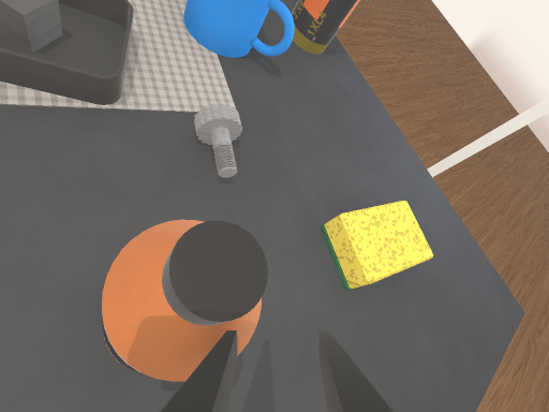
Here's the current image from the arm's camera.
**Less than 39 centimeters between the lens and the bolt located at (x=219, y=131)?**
Yes.

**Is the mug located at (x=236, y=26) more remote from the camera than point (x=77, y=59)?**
Yes.

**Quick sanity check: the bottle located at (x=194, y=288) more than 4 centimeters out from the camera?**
Yes.

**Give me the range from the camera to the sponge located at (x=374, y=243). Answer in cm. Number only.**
26.2

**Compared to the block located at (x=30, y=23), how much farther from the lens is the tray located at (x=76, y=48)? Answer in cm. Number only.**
3.5

